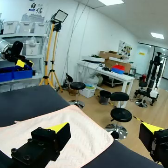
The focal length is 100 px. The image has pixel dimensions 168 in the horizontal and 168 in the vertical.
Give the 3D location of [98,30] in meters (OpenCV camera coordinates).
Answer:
(0.316, -1.492, 2.452)

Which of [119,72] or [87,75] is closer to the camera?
[119,72]

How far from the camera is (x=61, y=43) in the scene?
2.043m

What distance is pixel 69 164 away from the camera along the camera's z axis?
0.250 metres

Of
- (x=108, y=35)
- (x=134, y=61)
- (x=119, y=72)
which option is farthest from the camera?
(x=134, y=61)

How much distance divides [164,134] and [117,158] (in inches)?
13.26

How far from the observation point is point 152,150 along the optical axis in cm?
5.6

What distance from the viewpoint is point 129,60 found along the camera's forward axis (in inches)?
147.48

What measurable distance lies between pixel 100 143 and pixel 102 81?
2654mm

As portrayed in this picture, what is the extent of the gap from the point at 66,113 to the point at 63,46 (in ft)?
6.253

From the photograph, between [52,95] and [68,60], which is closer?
[52,95]

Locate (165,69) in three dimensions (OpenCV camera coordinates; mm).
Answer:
(3187, -666, 2896)

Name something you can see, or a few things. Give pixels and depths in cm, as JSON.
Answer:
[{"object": "towel", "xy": [80, 141], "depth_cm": 36.4}]

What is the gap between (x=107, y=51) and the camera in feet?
9.571

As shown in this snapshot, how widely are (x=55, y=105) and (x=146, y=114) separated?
6.242ft

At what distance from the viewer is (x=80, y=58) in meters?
2.470

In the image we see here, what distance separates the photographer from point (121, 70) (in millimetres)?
1798

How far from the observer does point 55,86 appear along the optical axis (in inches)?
87.95
